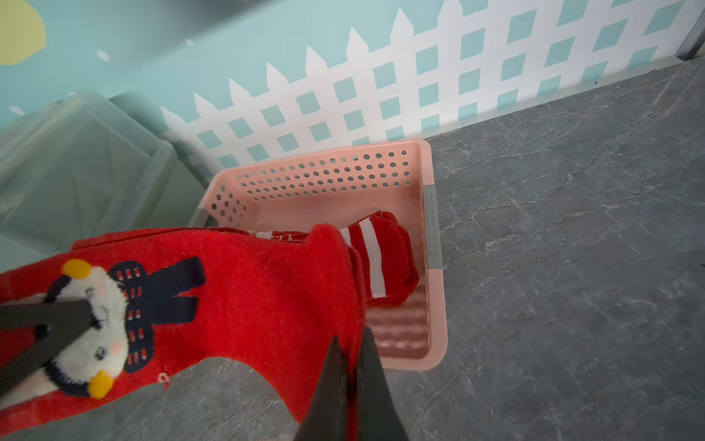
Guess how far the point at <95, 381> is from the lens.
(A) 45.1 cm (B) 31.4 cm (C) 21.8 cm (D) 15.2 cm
D

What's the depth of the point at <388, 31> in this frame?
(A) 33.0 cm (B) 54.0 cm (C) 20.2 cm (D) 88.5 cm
A

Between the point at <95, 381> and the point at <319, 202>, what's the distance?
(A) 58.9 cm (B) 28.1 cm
B

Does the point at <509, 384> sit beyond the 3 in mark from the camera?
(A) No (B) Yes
B

